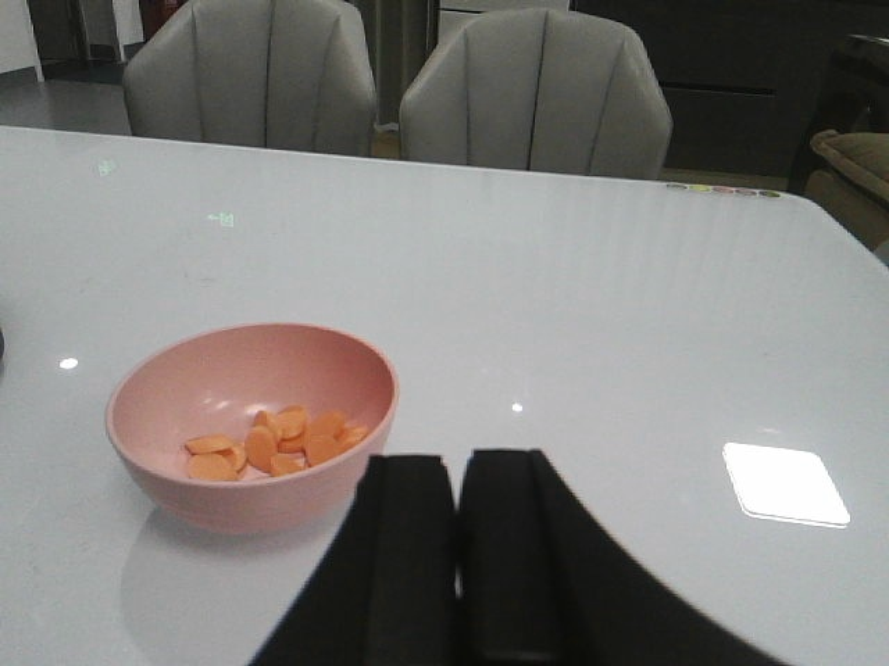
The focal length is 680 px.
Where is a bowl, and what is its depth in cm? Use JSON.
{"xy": [209, 382], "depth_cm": 37.6}
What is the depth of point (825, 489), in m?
0.378
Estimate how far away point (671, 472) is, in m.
0.383
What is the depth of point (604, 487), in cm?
36.8
